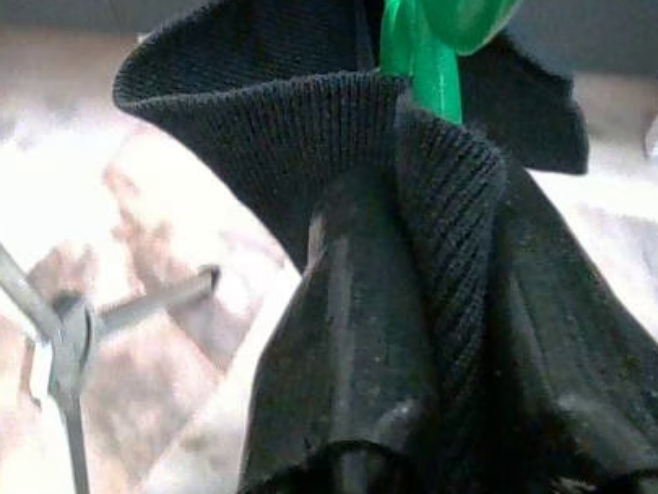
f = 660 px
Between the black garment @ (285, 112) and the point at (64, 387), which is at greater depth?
The point at (64, 387)
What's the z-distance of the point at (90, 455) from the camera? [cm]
75.6 cm
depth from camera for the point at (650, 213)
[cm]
94.4 cm
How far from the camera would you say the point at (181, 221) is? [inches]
36.0 in
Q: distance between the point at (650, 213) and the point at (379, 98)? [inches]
38.0 in
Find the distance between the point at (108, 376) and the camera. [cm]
80.5 cm
